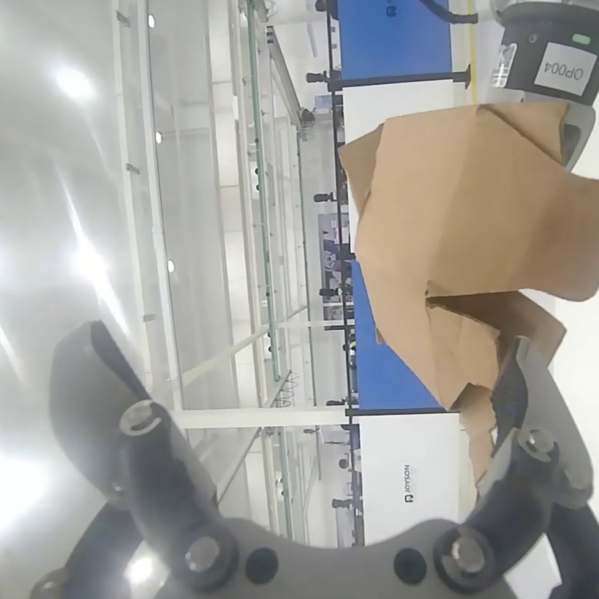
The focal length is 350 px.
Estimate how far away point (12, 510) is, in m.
3.001
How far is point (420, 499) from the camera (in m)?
3.579
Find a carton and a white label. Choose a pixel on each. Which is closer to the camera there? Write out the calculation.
Carton: pixel (469, 207), depth ≈ 13.0 cm
White label: pixel (567, 67), depth ≈ 15.9 cm
Comparison: 13.0 < 15.9
Closer: carton
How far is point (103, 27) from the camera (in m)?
3.768
